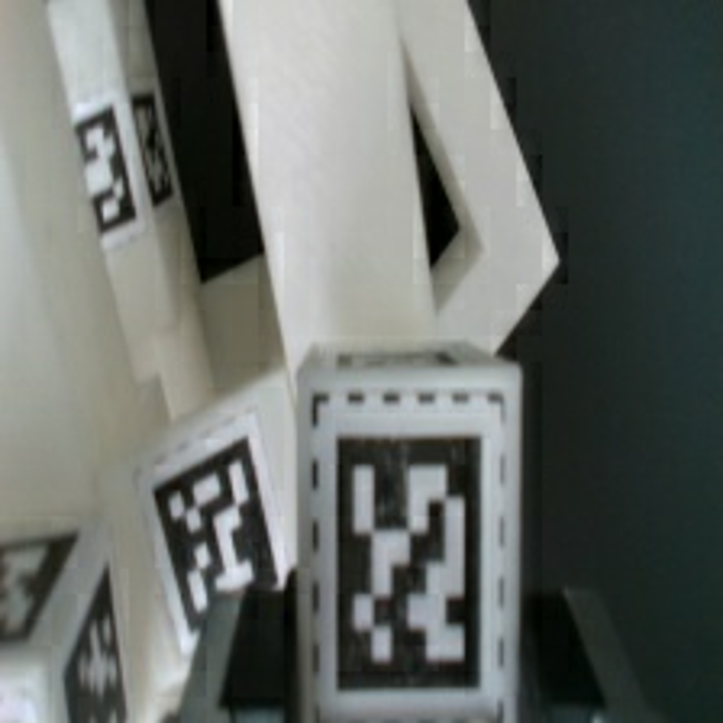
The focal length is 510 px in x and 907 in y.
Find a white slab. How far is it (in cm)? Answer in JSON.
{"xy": [321, 85], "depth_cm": 9.5}
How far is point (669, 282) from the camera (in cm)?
21.5
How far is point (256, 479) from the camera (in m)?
0.11
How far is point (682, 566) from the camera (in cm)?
23.6
